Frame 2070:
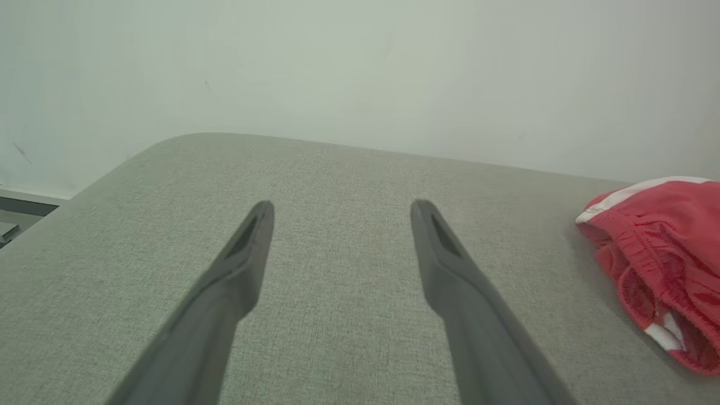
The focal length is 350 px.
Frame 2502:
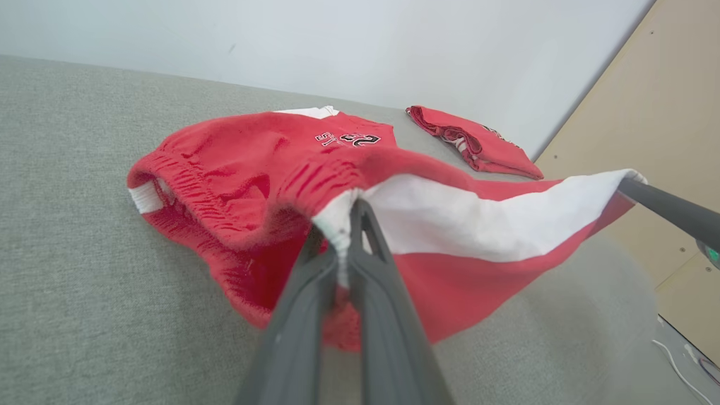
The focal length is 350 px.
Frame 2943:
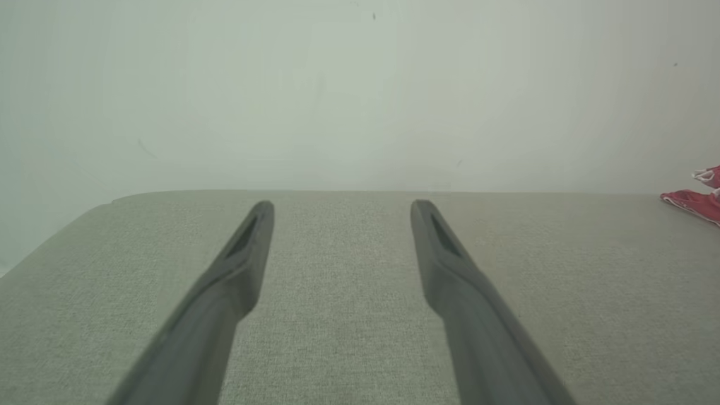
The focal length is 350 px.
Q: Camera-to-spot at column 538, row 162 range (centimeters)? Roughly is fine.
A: about 69 centimetres
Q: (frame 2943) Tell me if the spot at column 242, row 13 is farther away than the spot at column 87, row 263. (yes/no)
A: yes
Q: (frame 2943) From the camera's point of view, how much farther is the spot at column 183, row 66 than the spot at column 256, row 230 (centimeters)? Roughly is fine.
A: about 46 centimetres
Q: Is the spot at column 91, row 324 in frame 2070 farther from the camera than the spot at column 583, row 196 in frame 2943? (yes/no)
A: no
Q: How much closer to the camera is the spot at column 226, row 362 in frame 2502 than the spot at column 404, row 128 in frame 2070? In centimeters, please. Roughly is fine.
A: 48 centimetres
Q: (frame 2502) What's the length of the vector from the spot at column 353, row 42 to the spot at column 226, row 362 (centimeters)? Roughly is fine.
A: about 65 centimetres
